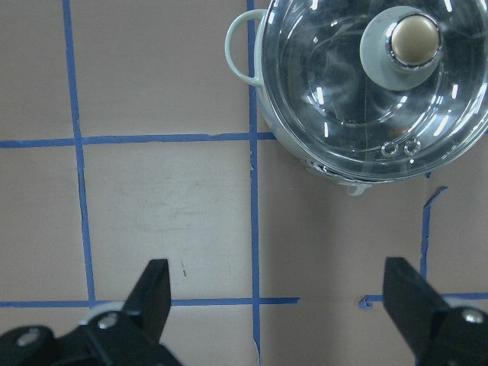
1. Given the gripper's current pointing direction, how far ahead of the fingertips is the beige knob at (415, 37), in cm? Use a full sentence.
The beige knob at (415, 37) lies ahead of the gripper tips, along the gripper axis, by 14.7 centimetres.
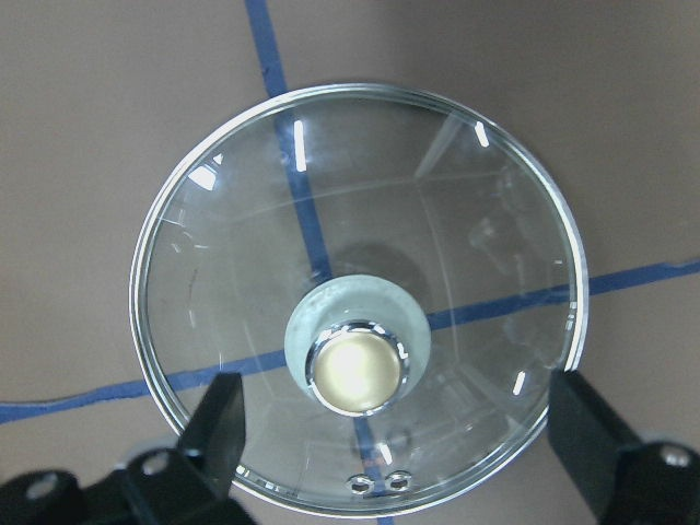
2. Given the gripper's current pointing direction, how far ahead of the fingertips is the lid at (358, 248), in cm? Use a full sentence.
The lid at (358, 248) lies ahead of the gripper tips, along the gripper axis, by 11.2 centimetres.
